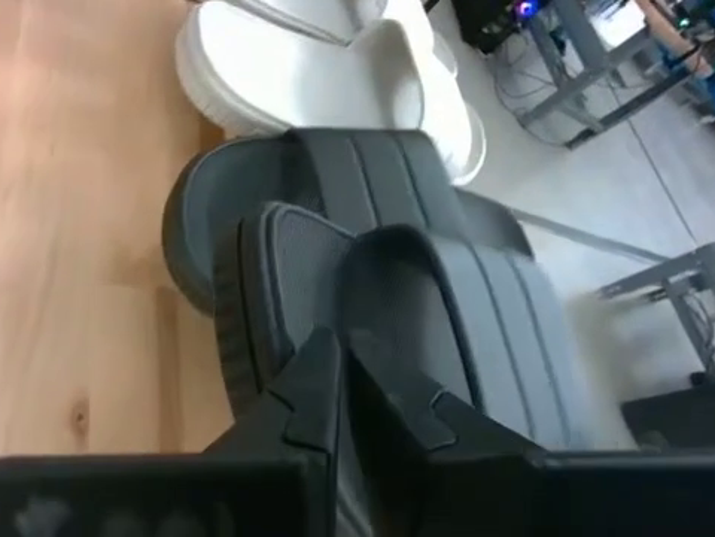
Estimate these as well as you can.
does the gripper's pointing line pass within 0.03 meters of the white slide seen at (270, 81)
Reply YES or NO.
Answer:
NO.
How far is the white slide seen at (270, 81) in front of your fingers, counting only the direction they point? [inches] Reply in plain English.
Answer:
The along-axis distance from the fingertips to the white slide seen at (270, 81) works out to 7.5 inches.
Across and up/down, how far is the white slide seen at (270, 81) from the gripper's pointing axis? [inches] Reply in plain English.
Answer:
To center the white slide seen at (270, 81) on the tool axis, the gripper moves 1.2 inches to the left and 2.2 inches up.
